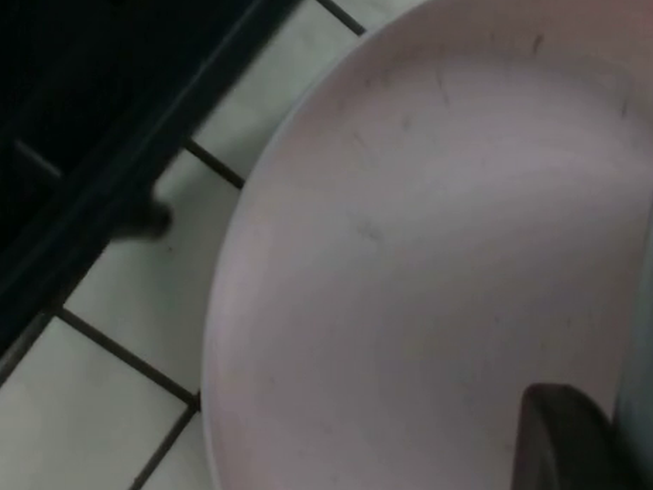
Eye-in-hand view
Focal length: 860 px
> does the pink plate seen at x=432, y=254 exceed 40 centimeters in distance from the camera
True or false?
false
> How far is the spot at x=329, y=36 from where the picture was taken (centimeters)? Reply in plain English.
The z-distance from the camera to the spot at x=329, y=36 is 21.8 centimeters.
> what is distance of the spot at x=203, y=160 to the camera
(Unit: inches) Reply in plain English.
The range from the camera to the spot at x=203, y=160 is 8.2 inches.
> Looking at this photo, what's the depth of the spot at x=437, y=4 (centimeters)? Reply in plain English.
Measured from the camera, the spot at x=437, y=4 is 20.5 centimeters away.
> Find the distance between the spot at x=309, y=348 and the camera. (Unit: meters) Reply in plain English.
The depth of the spot at x=309, y=348 is 0.213 meters.
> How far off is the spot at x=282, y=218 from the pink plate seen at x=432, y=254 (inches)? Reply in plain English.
The distance of the pink plate seen at x=432, y=254 from the spot at x=282, y=218 is about 1.7 inches.
